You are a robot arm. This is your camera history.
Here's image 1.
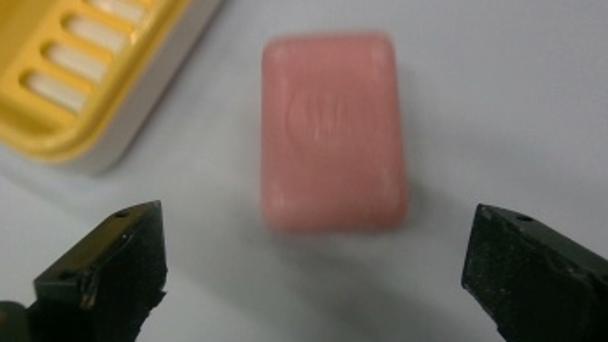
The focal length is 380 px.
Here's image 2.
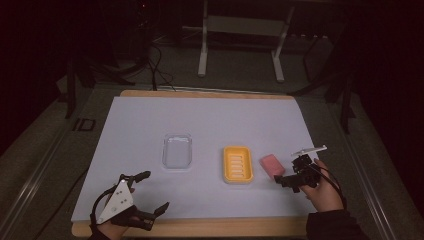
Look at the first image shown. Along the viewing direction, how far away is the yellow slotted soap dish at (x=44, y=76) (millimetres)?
I'd say 174 millimeters.
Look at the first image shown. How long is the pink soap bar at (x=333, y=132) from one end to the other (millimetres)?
Estimated 76 millimeters.
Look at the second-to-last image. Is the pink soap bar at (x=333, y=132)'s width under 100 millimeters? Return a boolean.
true
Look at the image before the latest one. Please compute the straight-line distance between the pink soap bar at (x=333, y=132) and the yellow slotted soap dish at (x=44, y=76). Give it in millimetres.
~136 millimeters
